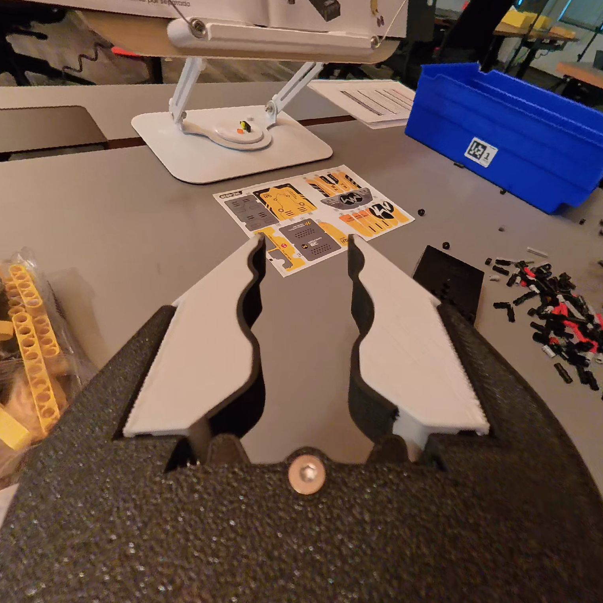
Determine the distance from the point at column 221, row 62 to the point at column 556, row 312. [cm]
322.7 cm
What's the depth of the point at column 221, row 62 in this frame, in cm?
257.5 cm
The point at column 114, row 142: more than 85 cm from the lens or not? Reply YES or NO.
NO
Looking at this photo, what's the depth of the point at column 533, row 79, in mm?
4195 mm
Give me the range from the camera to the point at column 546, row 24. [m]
3.291 m
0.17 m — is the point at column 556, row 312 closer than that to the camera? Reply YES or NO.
NO
